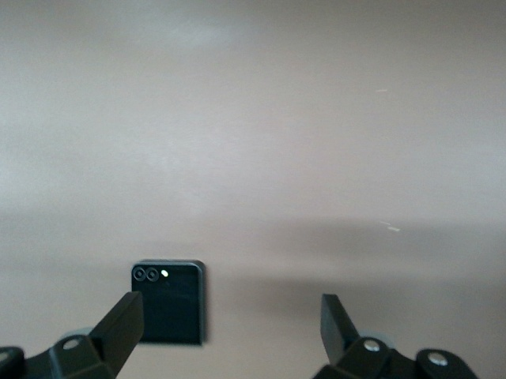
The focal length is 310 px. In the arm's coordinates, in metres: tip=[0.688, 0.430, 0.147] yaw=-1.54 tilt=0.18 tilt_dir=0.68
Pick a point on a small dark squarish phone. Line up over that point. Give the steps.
Small dark squarish phone: pixel (171, 286)
Spot straight below the gripper: (258, 253)
Offset right in the image ~ -0.089 m
Offset up in the image ~ -0.032 m
Image right, in the arm's axes = (cos(yaw), sin(yaw)) = (cos(-1.54), sin(-1.54)) = (0.031, -1.000)
Image up, in the arm's axes = (-sin(yaw), cos(yaw)) = (1.000, 0.031)
Move = offset right * image right + offset up * image up = -0.089 * (0.031, -1.000) + (-0.032) * (1.000, 0.031) = (-0.035, 0.088) m
Goal = tip + move = (0.688, 0.430) + (-0.035, 0.088) = (0.653, 0.518) m
Distance to move = sqrt((-0.035)**2 + 0.088**2) = 0.095 m
Already lined up (within 0.02 m)? 0.095 >= 0.02, so no
